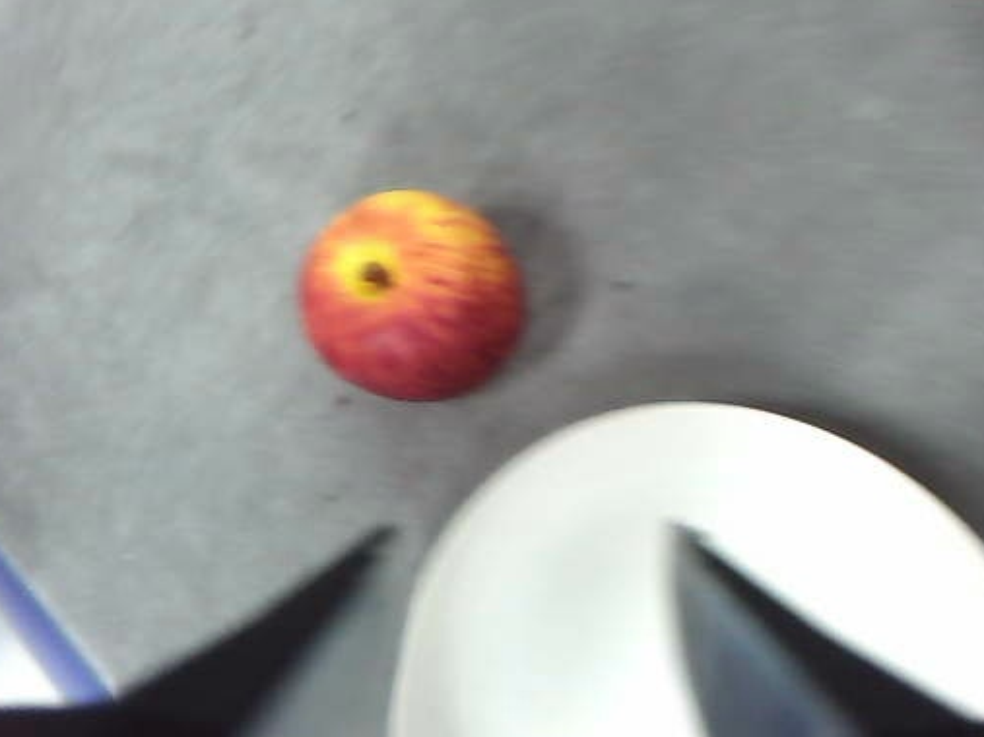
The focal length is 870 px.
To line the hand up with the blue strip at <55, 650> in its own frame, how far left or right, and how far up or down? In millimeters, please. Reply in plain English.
To center the blue strip at <55, 650> on the tool axis, the gripper moves 206 mm to the left and 167 mm down.
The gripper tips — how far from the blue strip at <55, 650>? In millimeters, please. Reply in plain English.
From the end effector fingertips to the blue strip at <55, 650> it is 331 mm.
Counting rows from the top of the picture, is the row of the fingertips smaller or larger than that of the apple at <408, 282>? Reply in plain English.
The row number is larger for the fingertips.
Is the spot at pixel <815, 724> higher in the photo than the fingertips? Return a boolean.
False.
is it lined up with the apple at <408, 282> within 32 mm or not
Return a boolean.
false
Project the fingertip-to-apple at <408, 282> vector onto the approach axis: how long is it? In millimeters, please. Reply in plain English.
Along the tool axis, the apple at <408, 282> sits beyond the tool tip by 160 mm.
